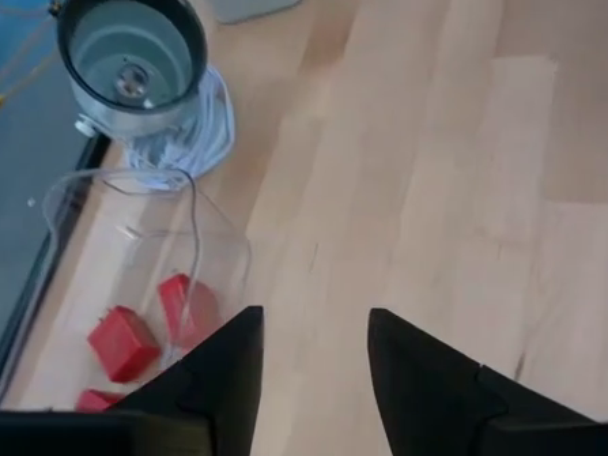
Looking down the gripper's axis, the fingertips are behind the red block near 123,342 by 24.6 cm.
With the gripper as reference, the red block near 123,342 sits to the left.
